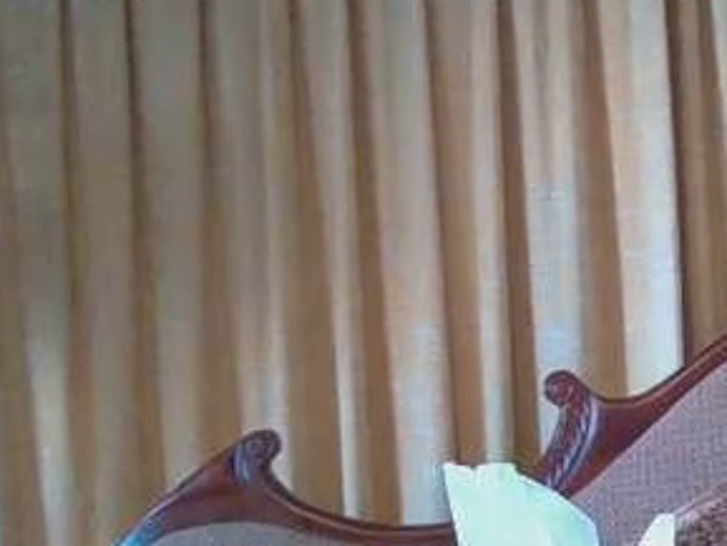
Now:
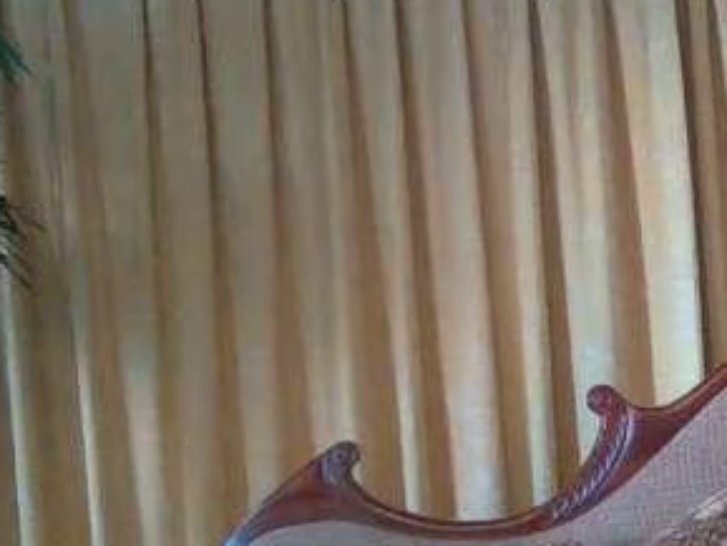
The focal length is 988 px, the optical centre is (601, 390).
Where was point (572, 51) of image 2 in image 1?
out of view
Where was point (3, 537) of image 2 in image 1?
out of view
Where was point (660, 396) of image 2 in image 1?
[631, 386]
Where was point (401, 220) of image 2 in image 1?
[345, 182]
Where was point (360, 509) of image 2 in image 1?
[278, 509]
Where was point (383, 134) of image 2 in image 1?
[328, 85]
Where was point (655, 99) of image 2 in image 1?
[635, 53]
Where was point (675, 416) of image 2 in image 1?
[646, 409]
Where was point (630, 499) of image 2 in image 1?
[591, 504]
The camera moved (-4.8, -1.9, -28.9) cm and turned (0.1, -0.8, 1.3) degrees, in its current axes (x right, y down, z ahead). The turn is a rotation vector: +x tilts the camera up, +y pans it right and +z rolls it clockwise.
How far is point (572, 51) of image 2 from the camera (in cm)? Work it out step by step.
Same point in image 1: out of view, so can't triangulate
Depth: about 256.9 cm
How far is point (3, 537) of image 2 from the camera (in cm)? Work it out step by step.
Same point in image 1: out of view, so can't triangulate
Depth: about 264.9 cm
